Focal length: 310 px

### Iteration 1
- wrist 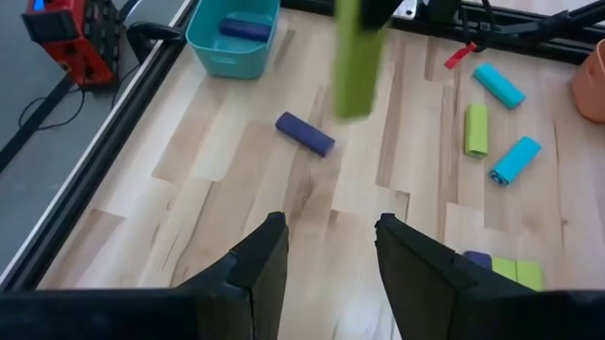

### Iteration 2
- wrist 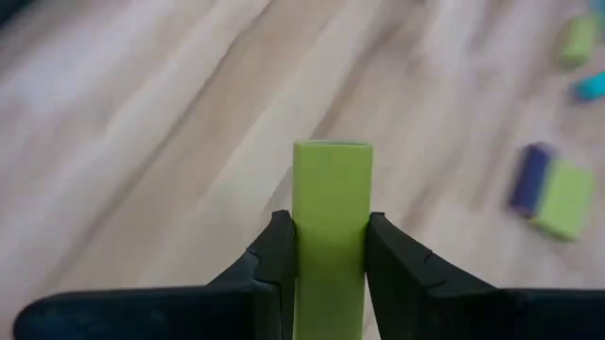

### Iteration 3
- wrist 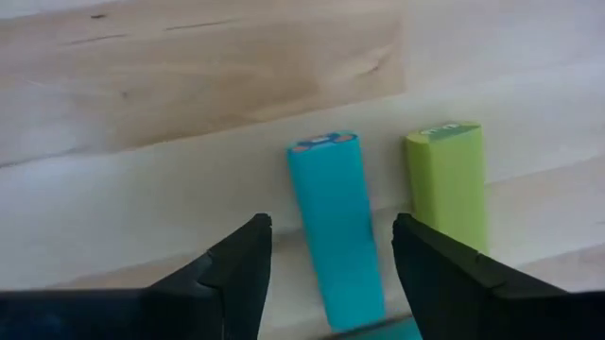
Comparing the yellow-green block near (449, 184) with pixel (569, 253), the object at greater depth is pixel (569, 253).
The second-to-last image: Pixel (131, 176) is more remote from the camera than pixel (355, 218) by 0.13 m.
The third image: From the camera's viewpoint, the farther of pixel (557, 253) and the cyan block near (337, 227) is pixel (557, 253).
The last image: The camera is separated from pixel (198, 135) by 0.11 m.
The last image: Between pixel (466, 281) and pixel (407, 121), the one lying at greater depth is pixel (407, 121).
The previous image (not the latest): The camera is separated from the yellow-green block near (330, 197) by 0.09 m.
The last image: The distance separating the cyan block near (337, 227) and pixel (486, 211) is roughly 0.07 m.
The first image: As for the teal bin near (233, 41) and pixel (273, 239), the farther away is the teal bin near (233, 41).
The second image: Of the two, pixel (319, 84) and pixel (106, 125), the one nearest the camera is pixel (106, 125).
